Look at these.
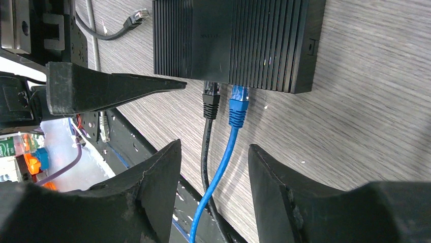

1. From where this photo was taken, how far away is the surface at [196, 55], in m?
About 0.17 m
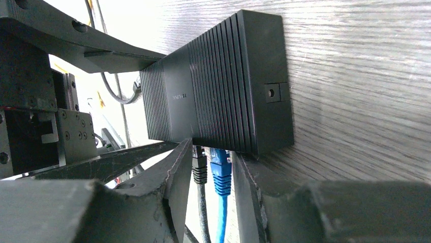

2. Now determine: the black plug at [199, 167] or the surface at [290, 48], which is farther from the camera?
The black plug at [199, 167]
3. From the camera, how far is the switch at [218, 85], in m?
About 0.12 m
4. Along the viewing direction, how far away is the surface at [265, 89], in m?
About 0.10 m
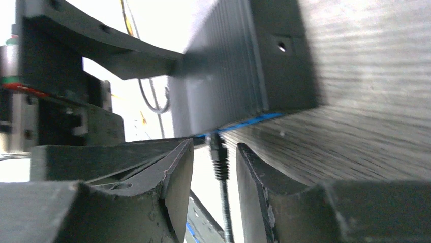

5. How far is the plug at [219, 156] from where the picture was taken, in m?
About 0.15 m
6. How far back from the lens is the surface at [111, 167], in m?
About 0.13 m
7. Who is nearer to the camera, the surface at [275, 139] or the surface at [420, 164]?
The surface at [420, 164]
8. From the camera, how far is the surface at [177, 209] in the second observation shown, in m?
About 0.10 m
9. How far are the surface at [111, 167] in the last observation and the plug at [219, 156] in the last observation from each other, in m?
About 0.07 m
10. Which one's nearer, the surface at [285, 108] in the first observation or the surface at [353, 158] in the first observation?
The surface at [353, 158] in the first observation
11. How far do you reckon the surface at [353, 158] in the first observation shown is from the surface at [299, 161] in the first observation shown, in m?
About 0.04 m
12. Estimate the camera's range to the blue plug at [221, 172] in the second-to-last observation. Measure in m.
About 0.14 m
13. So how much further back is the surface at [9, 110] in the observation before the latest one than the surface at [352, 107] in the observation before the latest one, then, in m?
About 0.03 m
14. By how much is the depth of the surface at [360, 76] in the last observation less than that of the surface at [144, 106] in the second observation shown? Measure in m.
0.12 m
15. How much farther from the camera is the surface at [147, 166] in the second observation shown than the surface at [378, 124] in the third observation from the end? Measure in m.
0.19 m
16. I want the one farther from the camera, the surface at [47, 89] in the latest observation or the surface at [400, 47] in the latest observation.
The surface at [47, 89] in the latest observation
